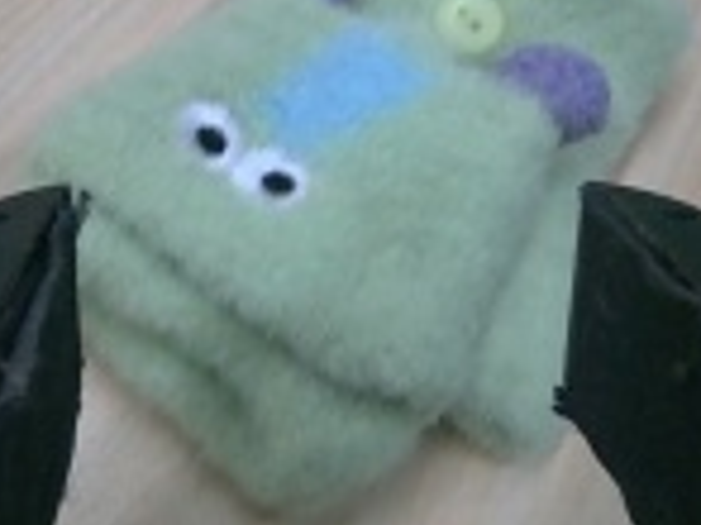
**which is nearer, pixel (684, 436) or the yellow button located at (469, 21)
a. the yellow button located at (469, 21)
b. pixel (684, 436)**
b.

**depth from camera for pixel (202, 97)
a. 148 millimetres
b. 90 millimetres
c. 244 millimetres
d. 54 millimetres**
a.

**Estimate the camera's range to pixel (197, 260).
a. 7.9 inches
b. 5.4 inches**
b.

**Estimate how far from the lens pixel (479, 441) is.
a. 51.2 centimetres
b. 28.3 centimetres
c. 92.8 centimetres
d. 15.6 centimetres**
d.

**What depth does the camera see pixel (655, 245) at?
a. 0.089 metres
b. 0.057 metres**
a.

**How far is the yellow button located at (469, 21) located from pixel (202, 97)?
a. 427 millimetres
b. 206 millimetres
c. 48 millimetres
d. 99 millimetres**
c.

